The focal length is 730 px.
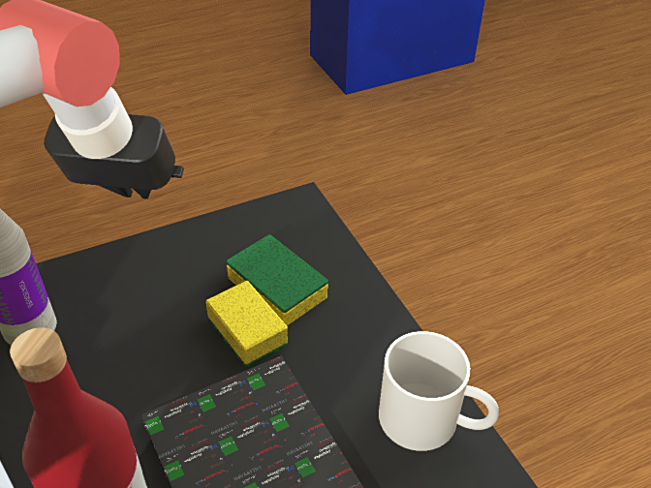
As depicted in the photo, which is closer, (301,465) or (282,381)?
(301,465)

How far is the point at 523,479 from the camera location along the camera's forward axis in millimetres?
725

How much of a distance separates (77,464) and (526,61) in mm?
2288

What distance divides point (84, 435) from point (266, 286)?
0.380 meters

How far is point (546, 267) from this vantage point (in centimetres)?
179.0

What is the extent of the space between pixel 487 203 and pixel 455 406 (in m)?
1.313

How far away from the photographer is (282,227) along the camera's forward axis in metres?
0.981

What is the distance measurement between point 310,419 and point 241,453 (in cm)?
7.8

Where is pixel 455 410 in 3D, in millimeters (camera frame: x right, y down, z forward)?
(127, 161, 714)

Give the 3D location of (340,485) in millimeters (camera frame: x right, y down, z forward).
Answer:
(14, 231, 702)

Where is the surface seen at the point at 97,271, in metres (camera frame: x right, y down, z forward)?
(-0.285, 0.035, 0.917)

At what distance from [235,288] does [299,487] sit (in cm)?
25.1

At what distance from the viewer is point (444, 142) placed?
2.148 m

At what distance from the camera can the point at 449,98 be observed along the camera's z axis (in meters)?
2.317

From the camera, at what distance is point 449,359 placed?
74.9cm

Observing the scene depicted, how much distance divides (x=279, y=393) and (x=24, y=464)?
0.302 metres

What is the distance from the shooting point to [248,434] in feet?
2.427

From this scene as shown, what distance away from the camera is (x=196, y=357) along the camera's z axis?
824 millimetres

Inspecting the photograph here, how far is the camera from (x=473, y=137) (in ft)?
7.123
